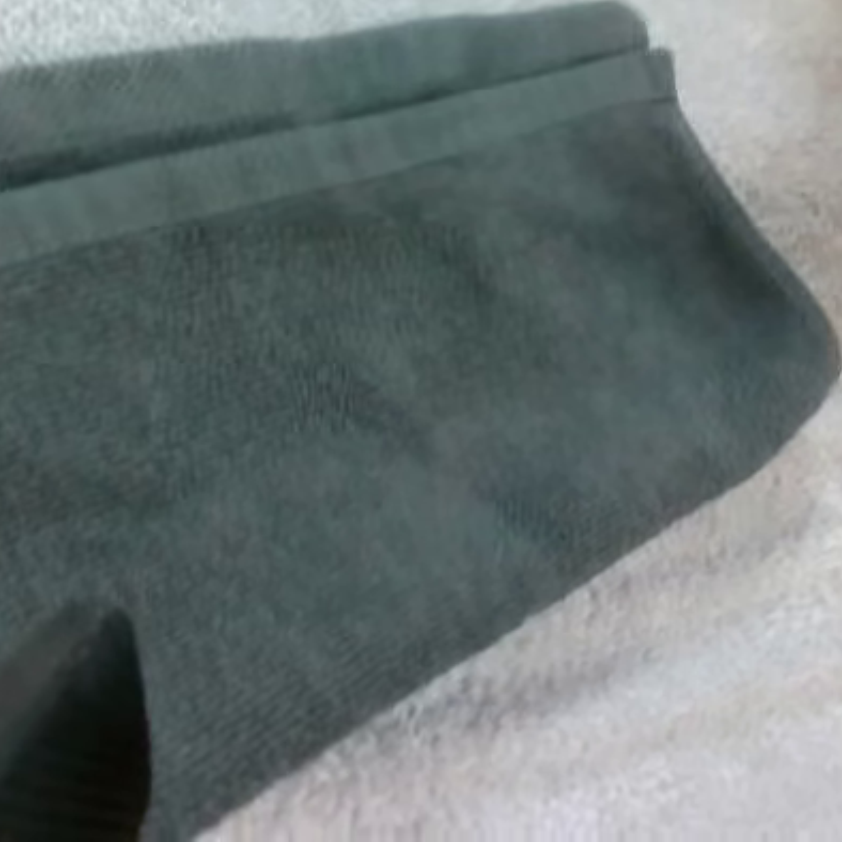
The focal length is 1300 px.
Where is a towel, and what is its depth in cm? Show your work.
Position in the image: (308, 355)
Edges: (238, 43), (322, 747)
Span in pixels = √((322 − 238)² + (747 − 43)²) = 709 px
True span ≈ 15.9 cm
Depth = focal length × true span ÷ span in pixels = 1300 × 15.9 ÷ 709 = 29.2 cm
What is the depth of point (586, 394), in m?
0.35
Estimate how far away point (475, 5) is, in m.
0.36
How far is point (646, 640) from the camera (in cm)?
35.1
